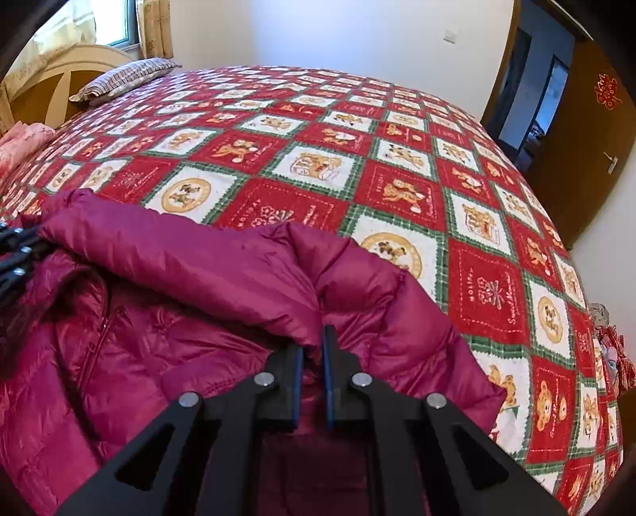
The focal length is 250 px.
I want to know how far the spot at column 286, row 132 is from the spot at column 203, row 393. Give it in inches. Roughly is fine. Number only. 12
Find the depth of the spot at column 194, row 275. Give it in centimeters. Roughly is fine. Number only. 11
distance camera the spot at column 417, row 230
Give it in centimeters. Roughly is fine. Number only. 20
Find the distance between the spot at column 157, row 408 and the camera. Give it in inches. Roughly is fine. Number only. 3
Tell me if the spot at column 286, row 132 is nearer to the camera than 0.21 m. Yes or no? No.
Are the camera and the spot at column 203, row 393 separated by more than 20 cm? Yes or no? No.
